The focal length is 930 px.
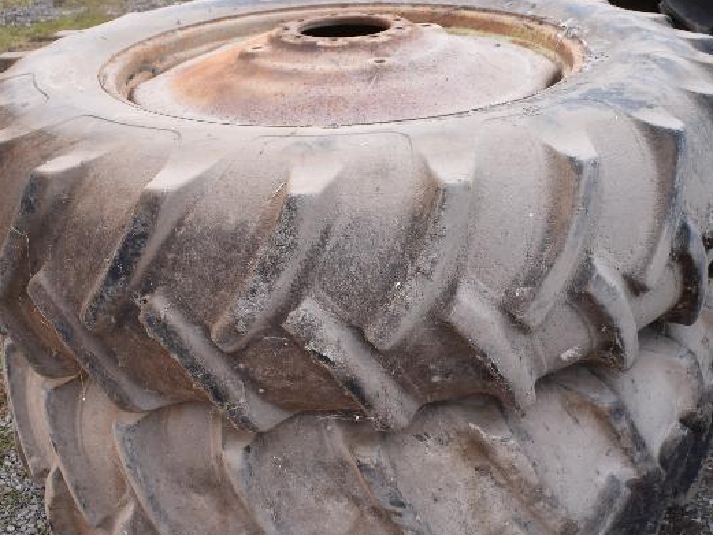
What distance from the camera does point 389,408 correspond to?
1.18 m

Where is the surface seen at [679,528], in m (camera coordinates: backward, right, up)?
(-1.59, 0.56, -0.46)

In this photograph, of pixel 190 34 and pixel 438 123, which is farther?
pixel 190 34

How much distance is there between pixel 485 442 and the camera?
4.10 ft

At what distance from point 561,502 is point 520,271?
0.36 metres

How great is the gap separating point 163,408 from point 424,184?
52cm

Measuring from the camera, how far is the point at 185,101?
5.70 ft

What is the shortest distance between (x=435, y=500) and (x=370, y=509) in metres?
0.09

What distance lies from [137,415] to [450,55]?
2.89ft

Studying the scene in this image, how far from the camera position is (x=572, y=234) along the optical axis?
45.5 inches

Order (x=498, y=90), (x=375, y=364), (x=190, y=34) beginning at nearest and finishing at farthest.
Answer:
(x=375, y=364)
(x=498, y=90)
(x=190, y=34)

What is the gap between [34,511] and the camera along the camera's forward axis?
1786 millimetres

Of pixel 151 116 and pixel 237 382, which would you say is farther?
pixel 151 116

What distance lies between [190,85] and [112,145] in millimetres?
516

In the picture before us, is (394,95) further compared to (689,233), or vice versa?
(394,95)

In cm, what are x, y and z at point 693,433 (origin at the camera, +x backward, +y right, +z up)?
(-145, 54, -26)

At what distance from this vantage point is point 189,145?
127 centimetres

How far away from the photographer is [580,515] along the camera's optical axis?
1.31 meters

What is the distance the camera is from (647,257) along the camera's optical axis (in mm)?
1234

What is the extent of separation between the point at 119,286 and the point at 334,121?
0.54 meters

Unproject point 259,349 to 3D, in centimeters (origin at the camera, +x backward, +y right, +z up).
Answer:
(-117, -12, -10)

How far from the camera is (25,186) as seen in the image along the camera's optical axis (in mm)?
1276

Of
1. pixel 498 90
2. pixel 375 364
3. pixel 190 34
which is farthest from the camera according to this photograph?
pixel 190 34
